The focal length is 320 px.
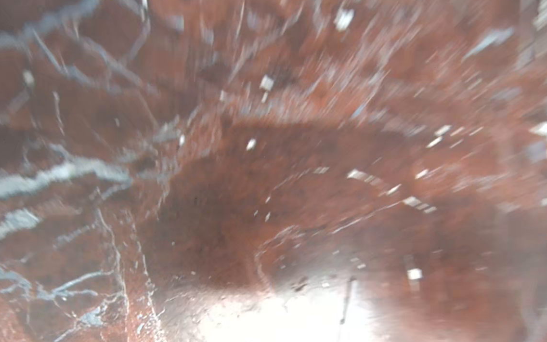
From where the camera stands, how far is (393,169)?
0.153 meters

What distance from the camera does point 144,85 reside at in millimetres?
148

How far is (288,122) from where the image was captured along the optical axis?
0.495 feet

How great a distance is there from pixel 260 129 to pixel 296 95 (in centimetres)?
2.1

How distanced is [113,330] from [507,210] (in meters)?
0.198

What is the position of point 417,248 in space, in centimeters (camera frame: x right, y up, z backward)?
(7.0, -3.6, -15.4)

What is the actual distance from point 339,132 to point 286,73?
34mm

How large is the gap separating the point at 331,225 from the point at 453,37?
96 mm

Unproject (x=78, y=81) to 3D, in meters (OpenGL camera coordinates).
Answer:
(-0.085, 0.035, -0.147)

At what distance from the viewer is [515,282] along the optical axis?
6.14 inches

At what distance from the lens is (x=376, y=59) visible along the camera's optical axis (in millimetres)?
152

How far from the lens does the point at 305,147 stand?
0.496ft

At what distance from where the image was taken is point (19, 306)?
0.477ft

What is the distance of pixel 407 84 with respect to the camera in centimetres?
15.3

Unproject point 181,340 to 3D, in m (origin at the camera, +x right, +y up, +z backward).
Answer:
(-0.045, -0.077, -0.149)

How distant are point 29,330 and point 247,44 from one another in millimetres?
160

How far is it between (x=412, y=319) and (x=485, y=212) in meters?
0.060

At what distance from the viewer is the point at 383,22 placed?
0.152 meters
